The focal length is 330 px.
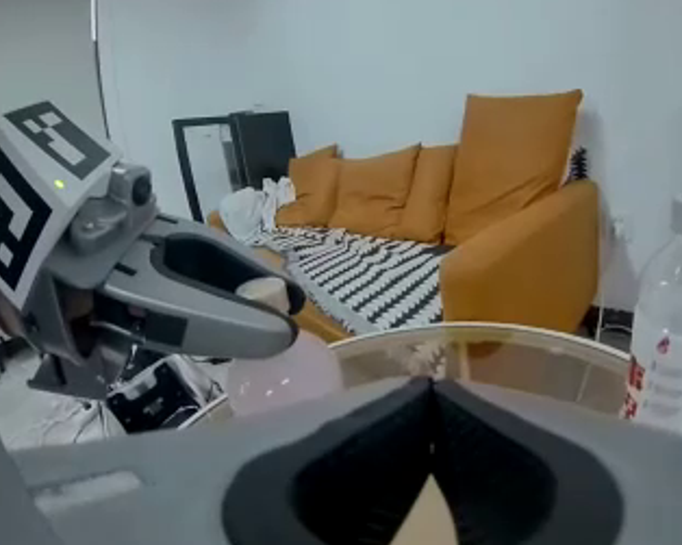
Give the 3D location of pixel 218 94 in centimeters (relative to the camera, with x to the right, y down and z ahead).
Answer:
(-111.8, -146.5, 255.5)

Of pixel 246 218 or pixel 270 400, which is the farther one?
pixel 246 218

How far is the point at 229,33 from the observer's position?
95.94 inches

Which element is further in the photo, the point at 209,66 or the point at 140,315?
the point at 209,66

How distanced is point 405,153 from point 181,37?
2.422 metres

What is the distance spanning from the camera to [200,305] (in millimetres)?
172

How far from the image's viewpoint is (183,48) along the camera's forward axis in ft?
7.582

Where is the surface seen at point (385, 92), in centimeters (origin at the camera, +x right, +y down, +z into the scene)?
(18.1, -84.3, 137.2)

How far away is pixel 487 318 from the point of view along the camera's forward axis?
1.698 feet

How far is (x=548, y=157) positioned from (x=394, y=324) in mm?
621

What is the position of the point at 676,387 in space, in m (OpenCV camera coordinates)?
(0.187, 0.079, 0.126)

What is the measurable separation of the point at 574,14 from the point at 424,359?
3.438 ft

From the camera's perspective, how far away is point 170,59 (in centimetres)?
229.3

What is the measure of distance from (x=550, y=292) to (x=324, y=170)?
4.595 feet

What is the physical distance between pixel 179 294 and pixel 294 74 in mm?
2231

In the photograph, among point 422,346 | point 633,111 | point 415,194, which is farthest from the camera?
point 415,194

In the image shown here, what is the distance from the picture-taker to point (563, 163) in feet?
2.411

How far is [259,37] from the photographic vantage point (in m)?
2.200

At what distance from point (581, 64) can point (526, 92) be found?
8.16 inches

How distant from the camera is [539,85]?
2.621 feet

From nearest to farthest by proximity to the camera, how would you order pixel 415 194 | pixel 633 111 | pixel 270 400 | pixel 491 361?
pixel 270 400 < pixel 491 361 < pixel 633 111 < pixel 415 194

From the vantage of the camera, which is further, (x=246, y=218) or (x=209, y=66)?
(x=209, y=66)

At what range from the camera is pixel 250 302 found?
7.50 inches
